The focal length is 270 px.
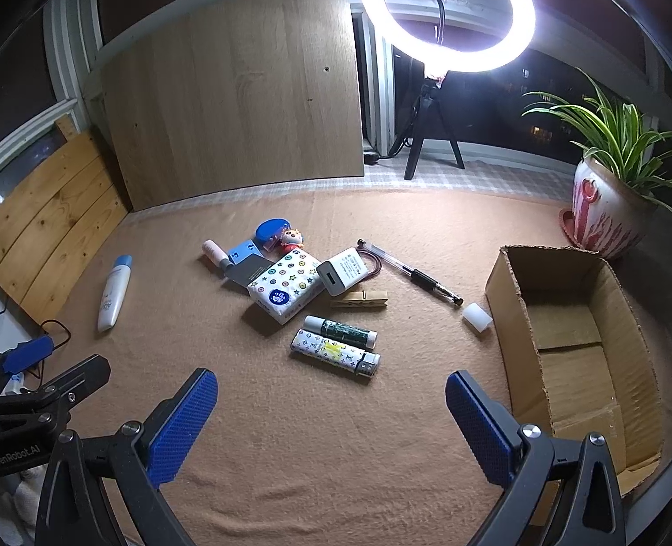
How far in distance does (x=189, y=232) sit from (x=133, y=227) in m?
0.208

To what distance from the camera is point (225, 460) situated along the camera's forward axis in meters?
0.179

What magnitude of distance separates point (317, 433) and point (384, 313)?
0.441 feet

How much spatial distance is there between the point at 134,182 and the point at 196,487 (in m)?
0.631

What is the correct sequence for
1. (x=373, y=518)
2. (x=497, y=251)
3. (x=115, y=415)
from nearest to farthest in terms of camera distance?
(x=373, y=518)
(x=115, y=415)
(x=497, y=251)

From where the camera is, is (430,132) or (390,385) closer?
(390,385)

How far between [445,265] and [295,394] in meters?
0.224

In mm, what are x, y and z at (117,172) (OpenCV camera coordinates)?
(-563, -275, 503)

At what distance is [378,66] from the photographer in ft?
1.321

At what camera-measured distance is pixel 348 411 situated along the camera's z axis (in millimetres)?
207

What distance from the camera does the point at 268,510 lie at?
14.8 cm

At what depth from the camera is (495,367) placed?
0.709 feet

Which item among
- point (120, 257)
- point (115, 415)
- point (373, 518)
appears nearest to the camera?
point (373, 518)

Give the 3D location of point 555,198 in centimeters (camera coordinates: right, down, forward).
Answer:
(46.0, -16.7, 41.8)

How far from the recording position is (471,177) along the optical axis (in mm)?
469

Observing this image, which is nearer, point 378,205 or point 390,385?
point 390,385

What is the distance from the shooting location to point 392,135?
0.526 m

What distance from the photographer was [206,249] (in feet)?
1.149

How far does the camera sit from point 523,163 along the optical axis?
0.524 meters

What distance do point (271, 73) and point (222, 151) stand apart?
0.583 ft

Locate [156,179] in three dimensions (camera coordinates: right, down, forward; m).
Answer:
(-0.396, -0.217, 0.487)

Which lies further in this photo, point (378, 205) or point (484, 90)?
point (484, 90)

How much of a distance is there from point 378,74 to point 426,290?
418 mm
